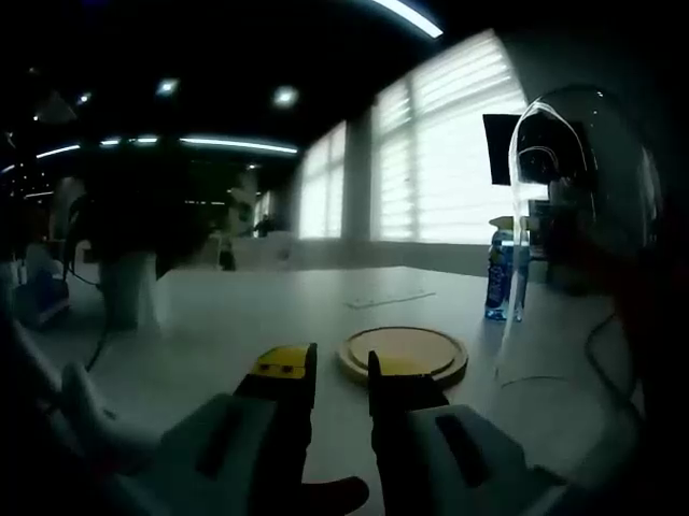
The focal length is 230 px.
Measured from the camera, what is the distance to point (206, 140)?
2.92m

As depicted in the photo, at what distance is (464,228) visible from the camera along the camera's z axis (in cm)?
154.3

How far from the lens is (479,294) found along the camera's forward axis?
635 mm

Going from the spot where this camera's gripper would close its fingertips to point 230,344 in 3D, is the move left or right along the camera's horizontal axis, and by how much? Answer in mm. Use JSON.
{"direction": "left", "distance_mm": 168}

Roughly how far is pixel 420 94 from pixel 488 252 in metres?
1.69

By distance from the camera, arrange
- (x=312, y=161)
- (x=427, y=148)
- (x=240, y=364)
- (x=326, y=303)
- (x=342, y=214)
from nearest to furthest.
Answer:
(x=240, y=364)
(x=326, y=303)
(x=427, y=148)
(x=342, y=214)
(x=312, y=161)

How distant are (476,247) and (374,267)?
3.769 feet

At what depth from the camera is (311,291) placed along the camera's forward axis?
66.3cm

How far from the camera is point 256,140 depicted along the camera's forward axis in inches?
135.37

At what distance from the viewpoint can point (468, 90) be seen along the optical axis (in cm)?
138.2

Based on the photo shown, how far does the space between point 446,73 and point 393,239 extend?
177.1cm

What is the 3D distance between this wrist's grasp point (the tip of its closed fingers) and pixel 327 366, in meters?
0.16

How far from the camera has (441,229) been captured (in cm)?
171.5

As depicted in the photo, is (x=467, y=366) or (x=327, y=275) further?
(x=327, y=275)

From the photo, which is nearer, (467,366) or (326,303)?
(467,366)

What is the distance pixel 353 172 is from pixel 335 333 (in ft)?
8.76

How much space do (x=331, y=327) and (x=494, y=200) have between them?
58.39 inches

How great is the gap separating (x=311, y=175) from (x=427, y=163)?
99.76 inches

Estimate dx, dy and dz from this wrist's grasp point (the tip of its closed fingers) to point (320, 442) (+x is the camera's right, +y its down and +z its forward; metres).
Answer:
(-0.020, 0.097, 0.001)

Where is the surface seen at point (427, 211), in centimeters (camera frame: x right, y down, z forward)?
(66.5, -32.1, 184.1)

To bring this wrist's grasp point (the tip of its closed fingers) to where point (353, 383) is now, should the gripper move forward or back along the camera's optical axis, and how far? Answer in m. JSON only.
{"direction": "forward", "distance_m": 0.091}

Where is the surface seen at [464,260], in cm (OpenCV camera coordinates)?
(84.9, 8.7, 153.1)

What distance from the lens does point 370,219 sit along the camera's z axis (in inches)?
97.16

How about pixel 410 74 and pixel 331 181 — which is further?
pixel 331 181

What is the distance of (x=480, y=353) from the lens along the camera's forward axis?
263mm

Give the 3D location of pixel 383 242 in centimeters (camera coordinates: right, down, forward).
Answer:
(34.2, -6.6, 227.5)

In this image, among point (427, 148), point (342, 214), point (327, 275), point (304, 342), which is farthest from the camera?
point (342, 214)
